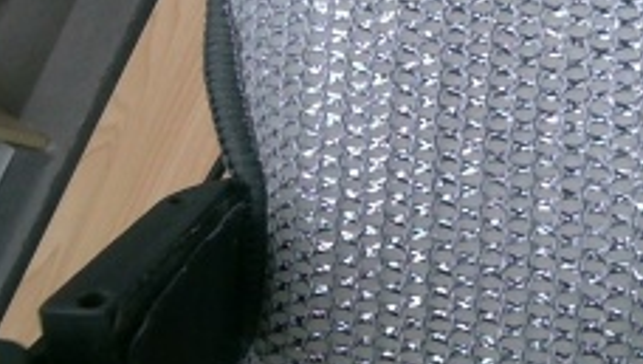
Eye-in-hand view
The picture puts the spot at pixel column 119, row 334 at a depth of 0.07 meters.
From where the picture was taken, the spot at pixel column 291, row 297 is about 0.09 meters away.
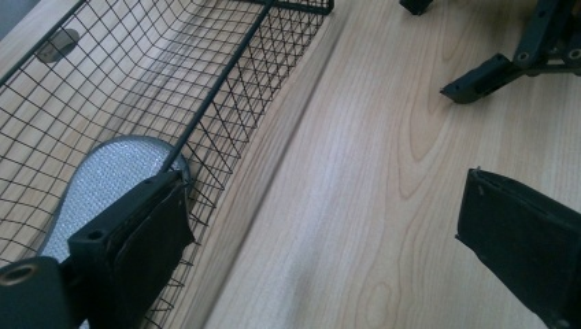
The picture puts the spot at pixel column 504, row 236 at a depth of 0.08 meters.
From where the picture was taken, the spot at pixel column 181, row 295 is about 0.19 meters away.
